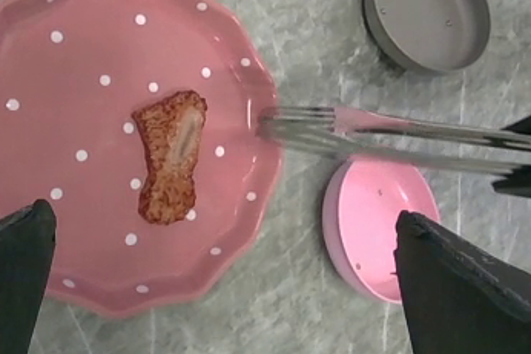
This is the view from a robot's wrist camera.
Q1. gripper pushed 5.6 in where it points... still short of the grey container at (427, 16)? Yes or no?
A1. yes

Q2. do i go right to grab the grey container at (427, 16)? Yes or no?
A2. yes

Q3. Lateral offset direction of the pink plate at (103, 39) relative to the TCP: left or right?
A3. left

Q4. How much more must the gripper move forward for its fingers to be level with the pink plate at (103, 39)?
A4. about 0.183 m

